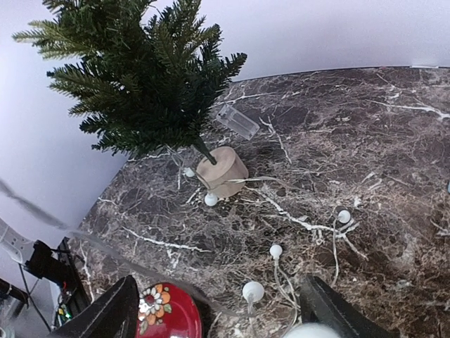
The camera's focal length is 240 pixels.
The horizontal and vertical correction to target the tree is 0.08 m left and 0.07 m up.
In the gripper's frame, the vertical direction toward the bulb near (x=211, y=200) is down.
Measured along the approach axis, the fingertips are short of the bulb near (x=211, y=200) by 0.29 m.
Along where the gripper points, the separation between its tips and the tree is 0.19 m.
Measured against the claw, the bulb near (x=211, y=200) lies left.
